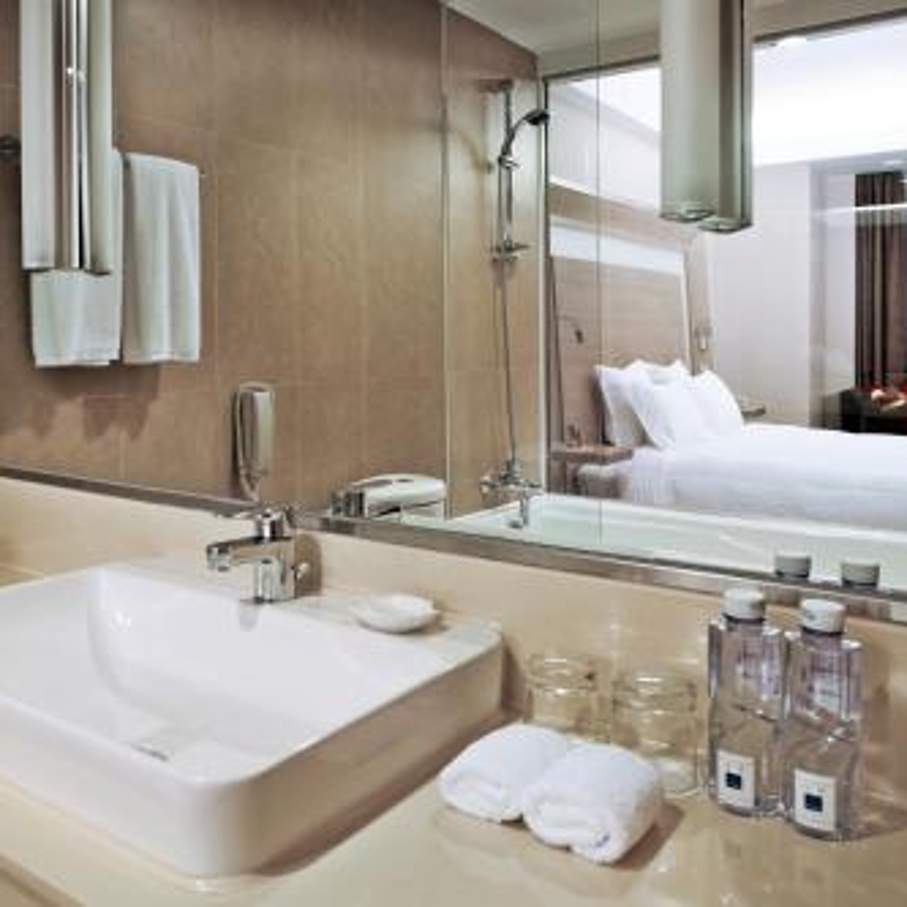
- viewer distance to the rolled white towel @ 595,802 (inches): 34.6
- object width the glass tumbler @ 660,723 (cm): 7.0
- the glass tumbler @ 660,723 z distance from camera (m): 1.019
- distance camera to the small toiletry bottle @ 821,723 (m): 0.915
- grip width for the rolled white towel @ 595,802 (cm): 8.2
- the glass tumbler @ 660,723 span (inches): 4.2
